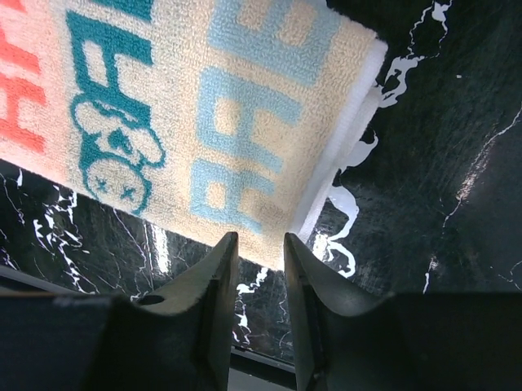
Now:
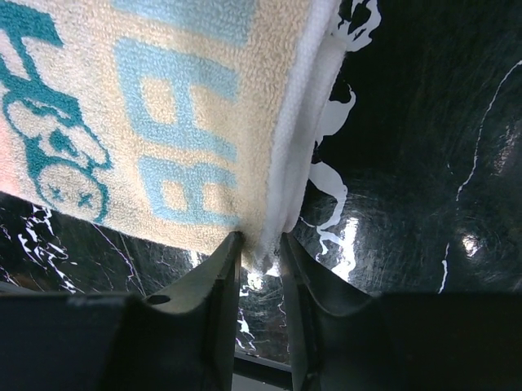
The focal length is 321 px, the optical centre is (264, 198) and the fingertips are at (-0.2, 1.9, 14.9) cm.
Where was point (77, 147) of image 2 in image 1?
[134, 146]
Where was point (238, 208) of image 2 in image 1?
[266, 213]
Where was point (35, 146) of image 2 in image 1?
[92, 141]
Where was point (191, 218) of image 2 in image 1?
[224, 217]
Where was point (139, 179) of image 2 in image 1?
[188, 178]
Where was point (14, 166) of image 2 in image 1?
[66, 157]
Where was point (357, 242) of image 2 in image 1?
[359, 253]
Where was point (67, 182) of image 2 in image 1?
[114, 175]
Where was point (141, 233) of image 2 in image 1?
[174, 227]
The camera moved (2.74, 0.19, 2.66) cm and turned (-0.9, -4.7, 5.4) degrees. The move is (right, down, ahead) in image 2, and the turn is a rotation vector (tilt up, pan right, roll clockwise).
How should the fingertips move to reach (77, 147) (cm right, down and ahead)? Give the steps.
In image 1: (134, 146)
Lens distortion: small
With the camera's turn undone = (134, 146) rotated by (0.9, 4.7, -5.4) degrees = (159, 153)
Shift in x = 159 - 77 = 82 px
Pixels from centre = 159 - 264 = -105 px
Depth = (focal length * move right - pixels from centre * move ahead) / shift = (321 * 2.74 - (-105) * 2.66) / 82 = (879.54 - (-279.3)) / 82 = 1158.84 / 82 = 14.1 cm
Right of the camera = (x - centre x) * depth / focal length = (77 - 264) * 14.1 / 321 = -8.2 cm
Down from the camera = (y - centre y) * depth / focal length = (147 - 198) * 14.1 / 321 = -2.2 cm
Offset = (right, down, depth) - fingertips = (-8.2, -2.2, 14.1) - (-0.2, 1.9, 14.9) = (-8.0, -4.1, -0.8) cm
If I closed now, would that point be between the fingertips? no
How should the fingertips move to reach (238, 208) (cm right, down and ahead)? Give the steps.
In image 1: (266, 213)
Lens distortion: small
With the camera's turn undone = (266, 213) rotated by (0.9, 4.7, -5.4) degrees = (294, 207)
Shift in x = 294 - 238 = 56 px
Pixels from centre = 294 - 264 = 30 px
Depth = (focal length * move right - pixels from centre * move ahead) / shift = (321 * 2.74 - 30 * 2.66) / 56 = (879.54 - 79.8) / 56 = 799.74 / 56 = 14.3 cm
Right of the camera = (x - centre x) * depth / focal length = (238 - 264) * 14.3 / 321 = -1.2 cm
Down from the camera = (y - centre y) * depth / focal length = (208 - 198) * 14.3 / 321 = 0.4 cm
Offset = (right, down, depth) - fingertips = (-1.2, 0.4, 14.3) - (-0.2, 1.9, 14.9) = (-1.0, -1.5, -0.6) cm
If I closed now, would that point be between the fingertips? maybe
